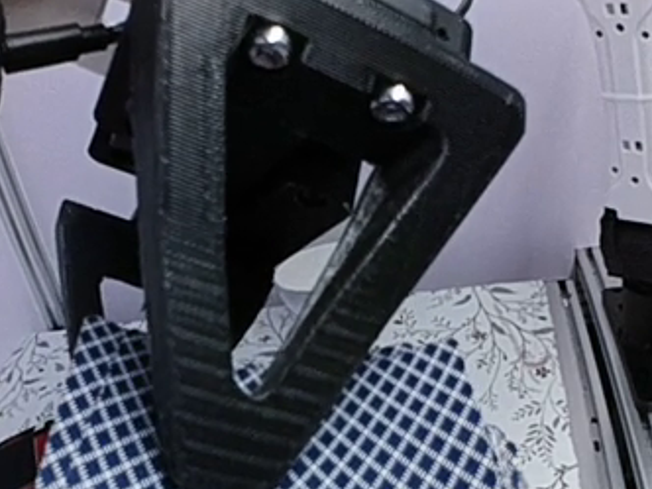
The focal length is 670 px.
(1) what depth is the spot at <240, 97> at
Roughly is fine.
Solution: roughly 10 centimeters
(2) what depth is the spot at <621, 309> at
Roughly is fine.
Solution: roughly 57 centimeters
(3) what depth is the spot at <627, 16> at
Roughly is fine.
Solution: roughly 41 centimeters
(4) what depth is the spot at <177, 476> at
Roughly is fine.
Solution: roughly 8 centimeters
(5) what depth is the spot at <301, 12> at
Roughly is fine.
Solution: roughly 9 centimeters
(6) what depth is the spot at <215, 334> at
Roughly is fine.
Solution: roughly 9 centimeters
